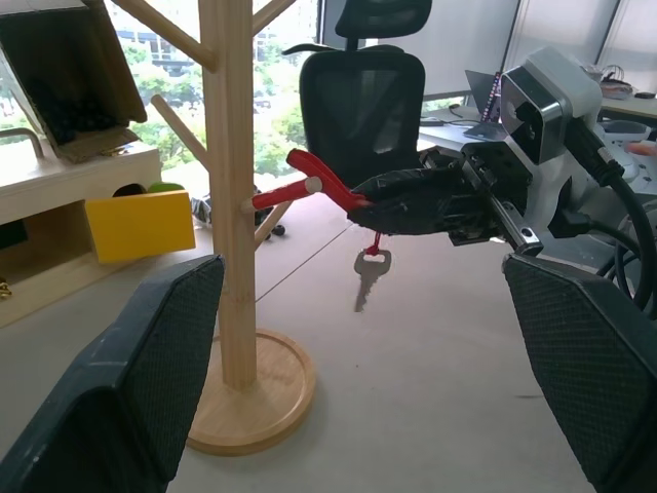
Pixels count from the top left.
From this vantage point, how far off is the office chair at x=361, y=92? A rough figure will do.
Around 127 centimeters.

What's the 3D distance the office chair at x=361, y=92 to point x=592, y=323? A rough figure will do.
Around 130 centimeters.

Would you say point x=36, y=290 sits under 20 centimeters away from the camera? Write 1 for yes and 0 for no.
0

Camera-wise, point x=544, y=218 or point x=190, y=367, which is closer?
Point x=190, y=367.

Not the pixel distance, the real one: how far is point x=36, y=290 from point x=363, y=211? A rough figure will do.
Around 37 centimeters.

